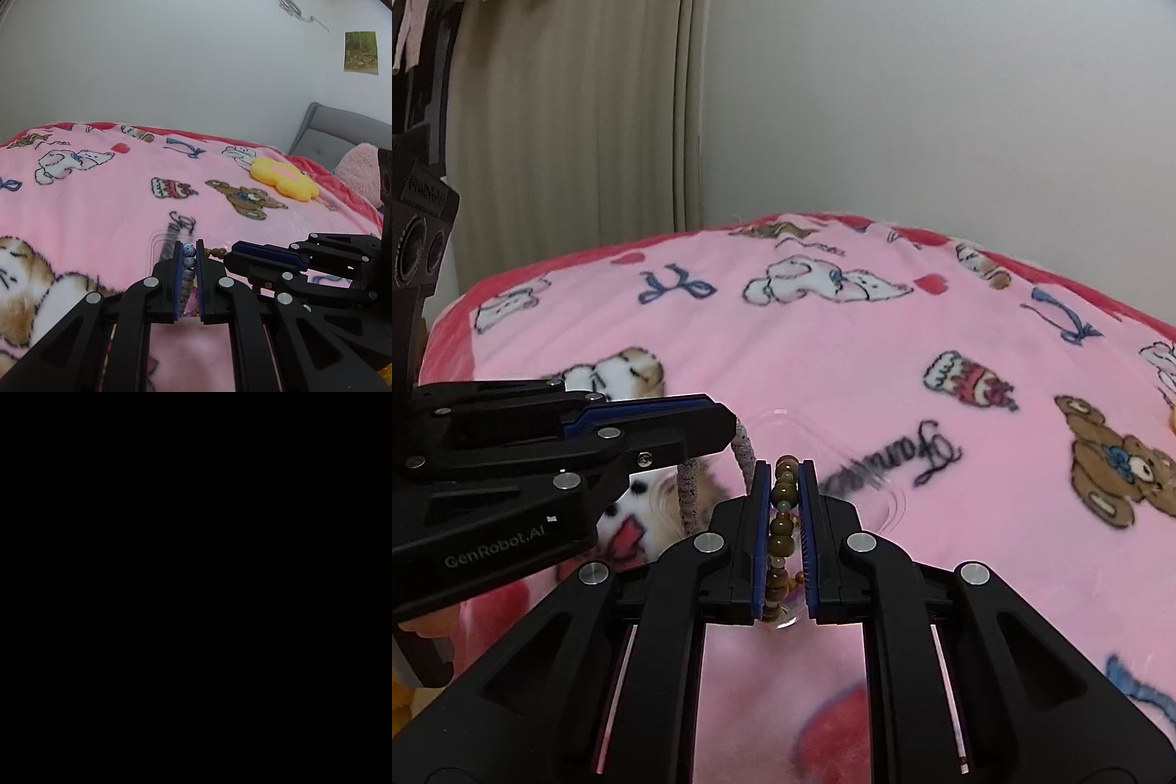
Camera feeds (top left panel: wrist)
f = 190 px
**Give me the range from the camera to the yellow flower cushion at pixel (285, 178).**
624 millimetres.

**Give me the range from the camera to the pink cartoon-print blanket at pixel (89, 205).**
301 millimetres.

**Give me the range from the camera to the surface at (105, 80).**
963 millimetres.

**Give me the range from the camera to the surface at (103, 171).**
438 millimetres.

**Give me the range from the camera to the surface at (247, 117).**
1284 millimetres.

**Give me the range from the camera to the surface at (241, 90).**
1170 millimetres.

